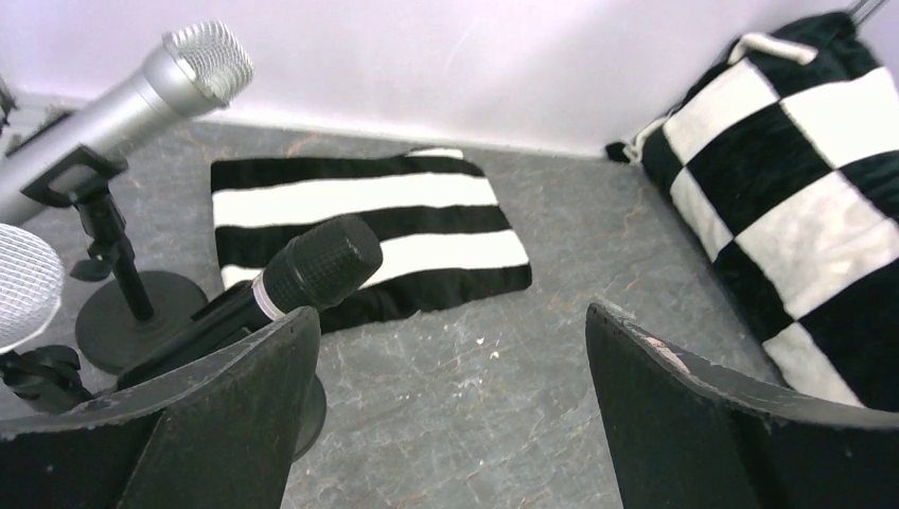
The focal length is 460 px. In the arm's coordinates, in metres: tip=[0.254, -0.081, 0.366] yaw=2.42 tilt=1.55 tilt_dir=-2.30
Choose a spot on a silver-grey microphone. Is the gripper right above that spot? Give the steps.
Silver-grey microphone: pixel (32, 275)
Where the gripper would land: (338, 505)
Gap right in the picture ≈ -0.146 m
Gap up in the picture ≈ 0.022 m
Picture right, in the arm's axes = (cos(yaw), sin(yaw)) = (cos(2.42), sin(2.42)) = (-0.751, 0.661)
Picture up, in the arm's axes = (-sin(yaw), cos(yaw)) = (-0.661, -0.751)
Move = gap right · picture right + gap up · picture up = -0.146 · (-0.751, 0.661) + 0.022 · (-0.661, -0.751) = (0.095, -0.113) m
New position = tip + move = (0.254, -0.081) + (0.095, -0.113) = (0.349, -0.194) m
Distance to move = √(0.095² + (-0.113)²) = 0.148 m
Lined up (within 0.02 m)? 0.148 ≥ 0.02, so no
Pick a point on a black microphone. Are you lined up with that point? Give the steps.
Black microphone: pixel (329, 260)
Where the gripper would land: (338, 505)
Gap right in the picture ≈ -0.043 m
Gap up in the picture ≈ 0.074 m
Picture right, in the arm's axes = (cos(yaw), sin(yaw)) = (cos(2.42), sin(2.42)) = (-0.751, 0.661)
Picture up, in the arm's axes = (-sin(yaw), cos(yaw)) = (-0.661, -0.751)
Move = gap right · picture right + gap up · picture up = -0.043 · (-0.751, 0.661) + 0.074 · (-0.661, -0.751) = (-0.017, -0.084) m
New position = tip + move = (0.254, -0.081) + (-0.017, -0.084) = (0.237, -0.165) m
Distance to move = √((-0.017)² + (-0.084)²) = 0.086 m
Lined up (within 0.02 m)? 0.086 ≥ 0.02, so no
